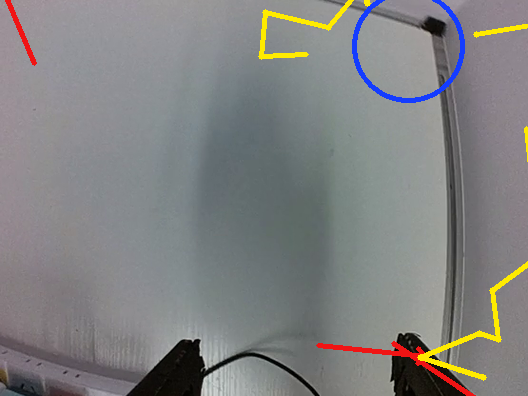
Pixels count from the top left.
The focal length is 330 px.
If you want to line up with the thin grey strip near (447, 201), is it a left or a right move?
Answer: Right.
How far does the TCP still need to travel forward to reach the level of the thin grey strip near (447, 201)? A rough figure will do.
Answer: About 236 mm.
